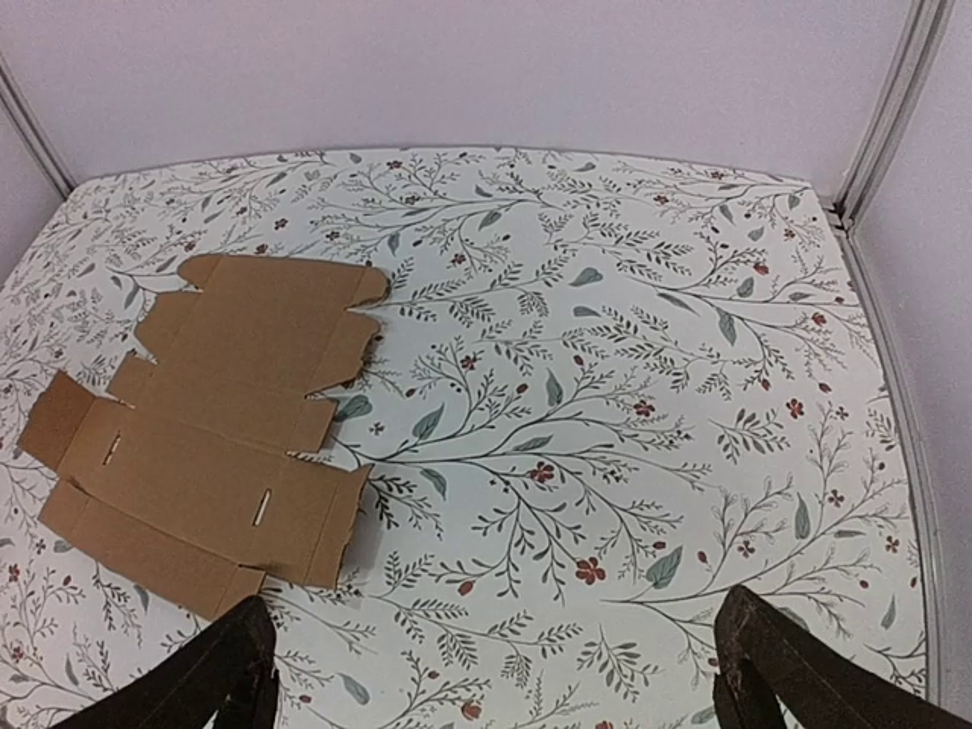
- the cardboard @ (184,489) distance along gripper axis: 0.218 m
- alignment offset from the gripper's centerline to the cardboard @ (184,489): Left by 0.241 m, down by 0.154 m
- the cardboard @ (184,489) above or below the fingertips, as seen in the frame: Above
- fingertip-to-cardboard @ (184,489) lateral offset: Left by 0.241 m
